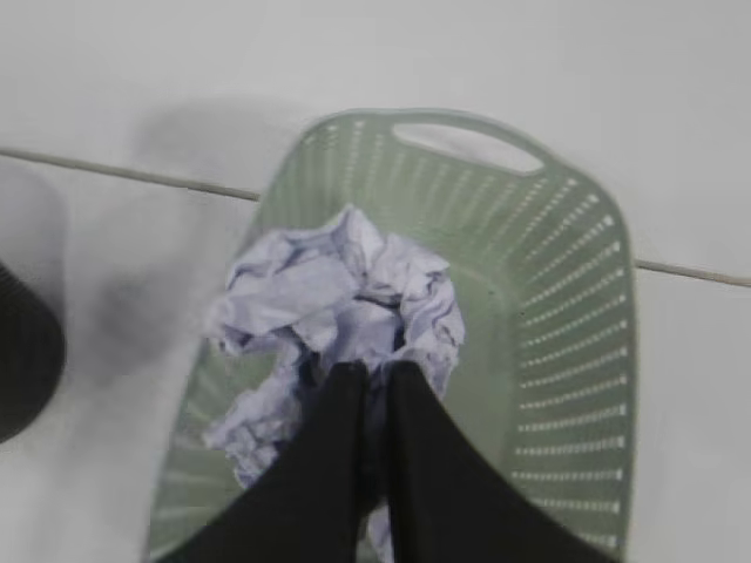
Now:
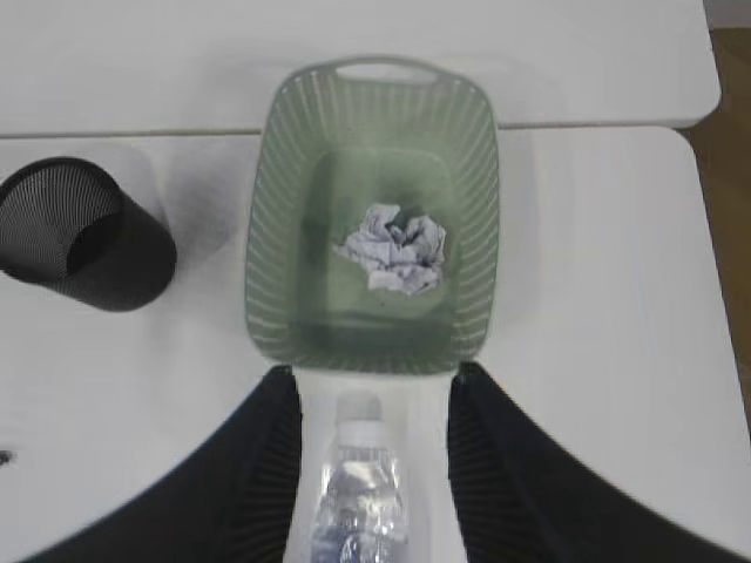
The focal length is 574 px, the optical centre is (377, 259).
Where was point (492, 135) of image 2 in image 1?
[621, 274]
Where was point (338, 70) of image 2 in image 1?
[396, 128]
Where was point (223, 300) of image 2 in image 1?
[127, 456]
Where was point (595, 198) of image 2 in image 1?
[705, 379]
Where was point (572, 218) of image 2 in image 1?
[674, 404]
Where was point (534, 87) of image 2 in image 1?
[626, 210]
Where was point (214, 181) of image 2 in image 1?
[157, 256]
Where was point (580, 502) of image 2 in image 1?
on the gripper
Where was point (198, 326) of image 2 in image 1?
[73, 497]
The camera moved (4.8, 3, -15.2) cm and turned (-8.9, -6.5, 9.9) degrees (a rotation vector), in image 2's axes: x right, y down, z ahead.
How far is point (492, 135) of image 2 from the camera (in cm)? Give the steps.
In image 1: (621, 274)
Lens distortion: small
With the camera's turn undone = (621, 274) rotated by (8.9, 6.5, -9.9) degrees = (697, 132)
Disparity in x = 697 - 492 = 205 px
Pixels from centre = 697 - 377 = 320 px
Depth = (focal length * move right - pixels from centre * move ahead) / disparity = (574 * 4.8 - 320 * (-15.2)) / 205 = (2755.2 - (-4864)) / 205 = 7619.2 / 205 = 37.2 cm
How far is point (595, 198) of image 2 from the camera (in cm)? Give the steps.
In image 1: (705, 379)
Lens distortion: small
With the camera's turn undone = (705, 379) rotated by (8.9, 6.5, -9.9) degrees = (802, 227)
Disparity in x = 802 - 595 = 207 px
Pixels from centre = 802 - 377 = 425 px
Depth = (focal length * move right - pixels from centre * move ahead) / disparity = (574 * 4.8 - 425 * (-15.2)) / 207 = (2755.2 - (-6460)) / 207 = 9215.2 / 207 = 44.5 cm
